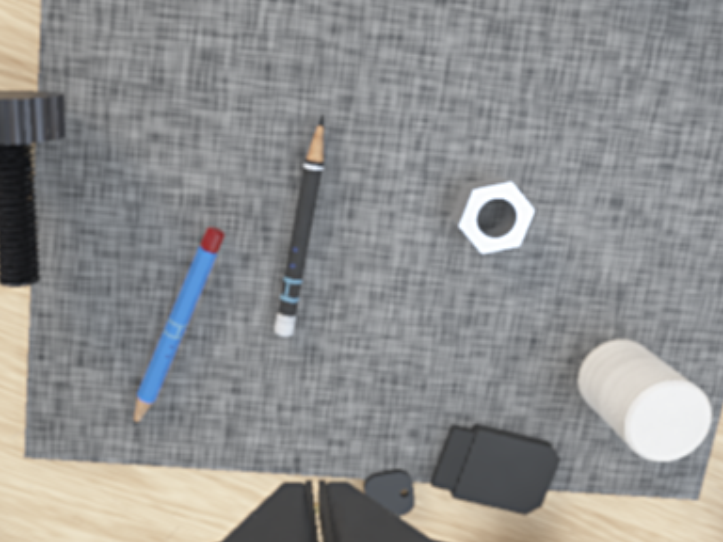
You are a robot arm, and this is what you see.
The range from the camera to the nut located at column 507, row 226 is 320mm.
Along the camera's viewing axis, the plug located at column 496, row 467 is 353mm out.
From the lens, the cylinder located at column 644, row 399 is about 311mm away.
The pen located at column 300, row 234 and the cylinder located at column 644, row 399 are 144mm apart.
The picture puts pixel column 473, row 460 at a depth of 350mm.
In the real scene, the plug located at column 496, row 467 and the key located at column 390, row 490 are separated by 46mm, point to point.
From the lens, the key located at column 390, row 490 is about 352mm away.
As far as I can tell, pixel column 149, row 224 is 303mm from the camera.
